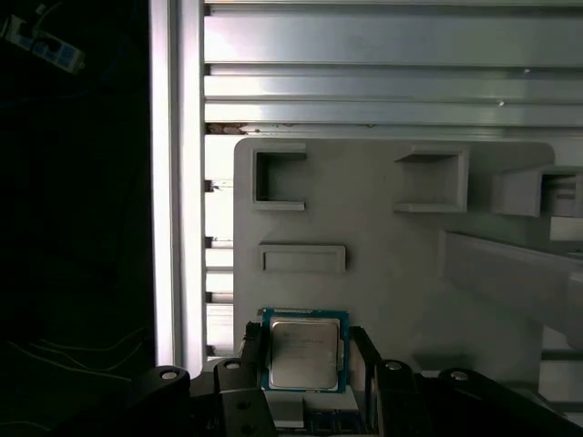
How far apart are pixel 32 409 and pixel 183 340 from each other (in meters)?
1.286

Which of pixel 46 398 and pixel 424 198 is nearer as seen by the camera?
pixel 424 198

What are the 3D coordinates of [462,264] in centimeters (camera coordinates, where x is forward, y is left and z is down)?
(21.8, -10.5, 2.4)

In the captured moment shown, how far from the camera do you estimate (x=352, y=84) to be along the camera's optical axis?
24.7 centimetres

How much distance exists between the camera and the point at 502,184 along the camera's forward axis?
236mm

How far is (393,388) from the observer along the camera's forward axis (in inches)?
3.89

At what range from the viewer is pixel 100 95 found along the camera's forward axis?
1.058 meters

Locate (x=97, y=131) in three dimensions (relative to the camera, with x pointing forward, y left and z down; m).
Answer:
(1.066, 0.571, -0.280)

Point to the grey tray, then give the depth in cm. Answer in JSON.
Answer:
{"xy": [383, 256], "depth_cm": 24.8}

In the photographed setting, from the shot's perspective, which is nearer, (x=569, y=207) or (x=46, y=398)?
(x=569, y=207)

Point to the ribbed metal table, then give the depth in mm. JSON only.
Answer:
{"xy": [364, 74], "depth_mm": 247}

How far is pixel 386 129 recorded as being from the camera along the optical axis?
250mm

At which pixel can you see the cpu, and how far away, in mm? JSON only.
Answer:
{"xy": [305, 350], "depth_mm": 157}

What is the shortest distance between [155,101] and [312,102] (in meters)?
0.109

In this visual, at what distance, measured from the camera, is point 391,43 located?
9.57 inches

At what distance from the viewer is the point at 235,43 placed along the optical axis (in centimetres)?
24.5

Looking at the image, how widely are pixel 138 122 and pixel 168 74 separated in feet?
3.017

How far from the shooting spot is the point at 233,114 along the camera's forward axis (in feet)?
0.820

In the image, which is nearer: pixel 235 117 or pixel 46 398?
pixel 235 117
